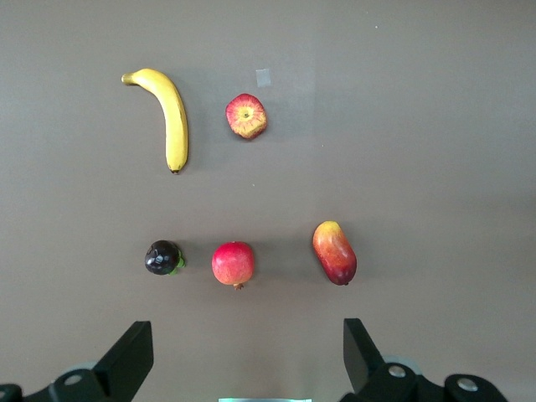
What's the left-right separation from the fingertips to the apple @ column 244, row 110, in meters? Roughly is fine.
0.03 m to the left
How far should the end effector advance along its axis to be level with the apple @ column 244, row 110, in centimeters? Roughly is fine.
39 cm
